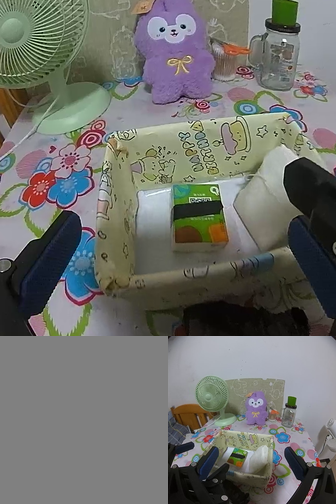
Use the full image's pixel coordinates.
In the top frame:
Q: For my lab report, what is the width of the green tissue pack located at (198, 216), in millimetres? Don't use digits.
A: Fifty-two millimetres.
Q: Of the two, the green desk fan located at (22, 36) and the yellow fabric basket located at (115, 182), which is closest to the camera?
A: The yellow fabric basket.
